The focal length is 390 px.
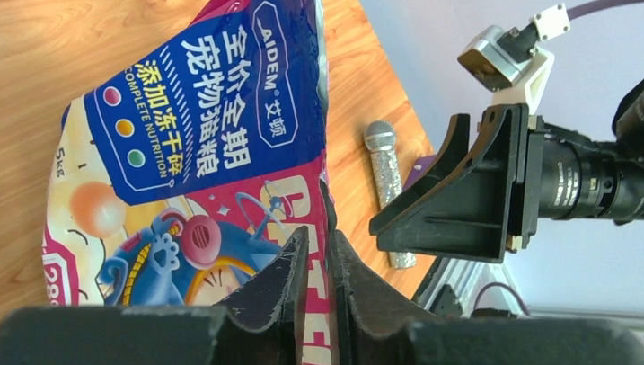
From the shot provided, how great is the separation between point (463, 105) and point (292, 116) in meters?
0.616

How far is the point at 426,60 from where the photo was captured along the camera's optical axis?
0.725 m

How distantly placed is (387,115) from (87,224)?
52.6cm

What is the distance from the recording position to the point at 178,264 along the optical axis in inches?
9.88

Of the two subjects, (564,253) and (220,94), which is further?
(564,253)

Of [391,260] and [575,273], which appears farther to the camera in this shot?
[575,273]

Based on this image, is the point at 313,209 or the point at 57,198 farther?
the point at 57,198

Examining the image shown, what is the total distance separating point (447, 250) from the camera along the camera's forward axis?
0.850 feet

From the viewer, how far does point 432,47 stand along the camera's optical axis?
0.708 meters

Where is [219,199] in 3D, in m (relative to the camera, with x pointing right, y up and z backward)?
(-0.059, -0.010, -0.225)

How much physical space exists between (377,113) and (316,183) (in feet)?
1.660

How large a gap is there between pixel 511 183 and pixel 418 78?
55.6cm

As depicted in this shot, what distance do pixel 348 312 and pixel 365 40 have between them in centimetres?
66.9

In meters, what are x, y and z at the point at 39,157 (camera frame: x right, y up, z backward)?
(-0.248, 0.022, -0.337)

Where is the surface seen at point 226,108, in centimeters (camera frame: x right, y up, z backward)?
(-5.6, 4.3, -22.8)

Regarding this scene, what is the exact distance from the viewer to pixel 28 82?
13.48 inches

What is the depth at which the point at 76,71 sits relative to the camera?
0.370 metres

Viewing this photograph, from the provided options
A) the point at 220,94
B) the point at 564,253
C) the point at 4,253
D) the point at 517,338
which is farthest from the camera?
the point at 564,253

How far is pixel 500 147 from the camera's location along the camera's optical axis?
24.3cm

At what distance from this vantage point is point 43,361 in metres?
0.030

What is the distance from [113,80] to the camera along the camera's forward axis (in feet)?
0.790

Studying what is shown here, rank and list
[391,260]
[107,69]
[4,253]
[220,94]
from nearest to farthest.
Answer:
[220,94], [4,253], [107,69], [391,260]

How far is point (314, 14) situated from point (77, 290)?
0.243 meters
